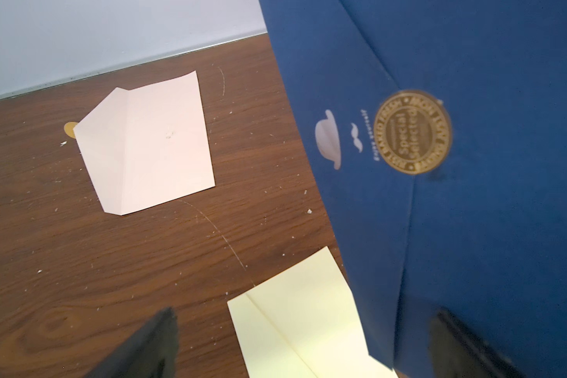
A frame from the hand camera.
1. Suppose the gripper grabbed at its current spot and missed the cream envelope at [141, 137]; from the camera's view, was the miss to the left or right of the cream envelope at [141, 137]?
right
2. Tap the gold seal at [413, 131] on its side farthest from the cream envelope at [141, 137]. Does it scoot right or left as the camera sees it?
left
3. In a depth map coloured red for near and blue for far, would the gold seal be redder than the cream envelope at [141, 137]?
yes
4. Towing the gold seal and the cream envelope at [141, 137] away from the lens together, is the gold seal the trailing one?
yes
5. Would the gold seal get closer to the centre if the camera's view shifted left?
no
